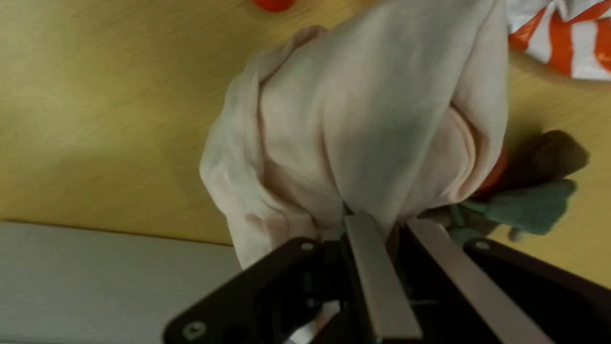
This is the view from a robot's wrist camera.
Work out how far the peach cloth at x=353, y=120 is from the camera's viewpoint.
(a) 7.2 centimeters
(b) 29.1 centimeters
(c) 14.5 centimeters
c
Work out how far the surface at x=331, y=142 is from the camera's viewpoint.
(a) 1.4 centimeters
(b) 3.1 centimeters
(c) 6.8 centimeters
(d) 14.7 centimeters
d
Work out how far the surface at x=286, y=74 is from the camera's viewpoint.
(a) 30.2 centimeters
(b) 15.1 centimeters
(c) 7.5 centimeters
b
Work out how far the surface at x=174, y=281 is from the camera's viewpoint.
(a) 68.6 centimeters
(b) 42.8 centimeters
b
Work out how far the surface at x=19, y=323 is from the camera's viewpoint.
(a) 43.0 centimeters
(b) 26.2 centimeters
a
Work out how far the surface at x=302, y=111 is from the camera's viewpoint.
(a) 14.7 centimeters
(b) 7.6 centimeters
a
